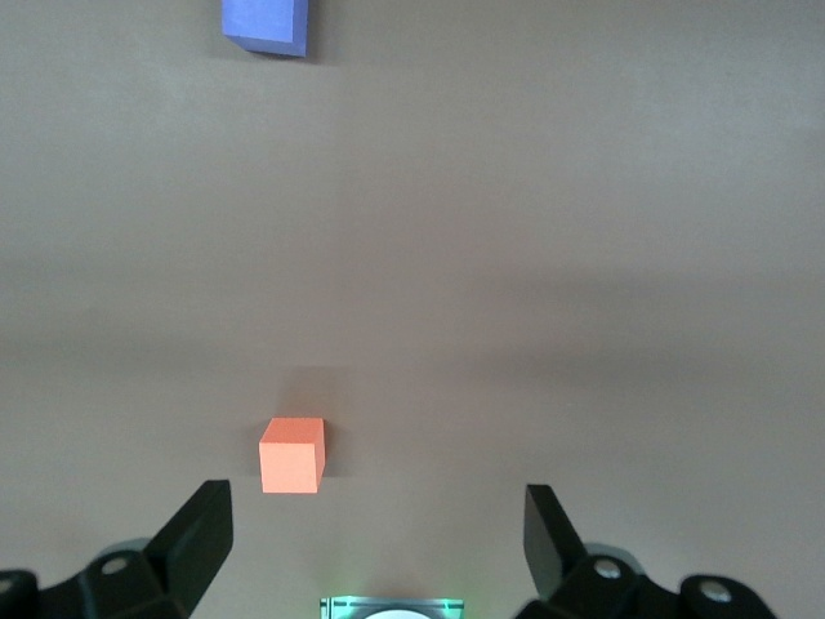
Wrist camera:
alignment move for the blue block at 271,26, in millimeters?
Left by 109 millimeters, up by 270 millimeters.

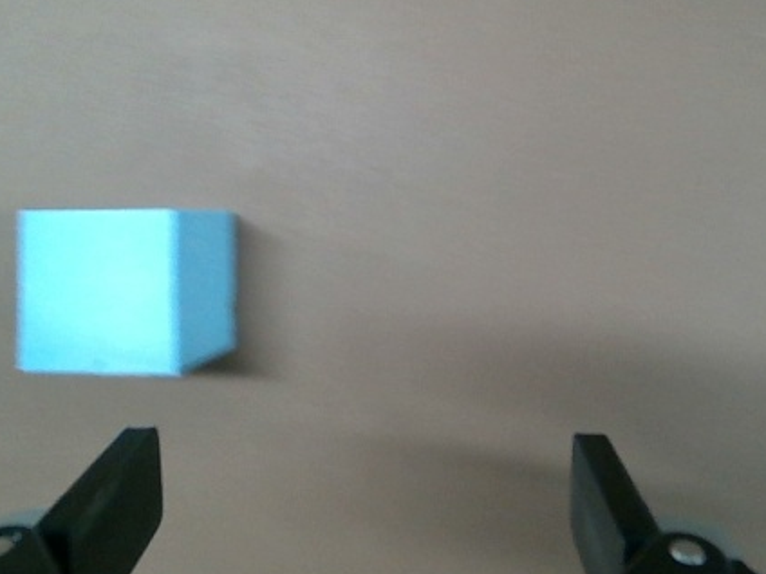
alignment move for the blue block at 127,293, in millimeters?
Left by 92 millimeters, up by 14 millimeters.

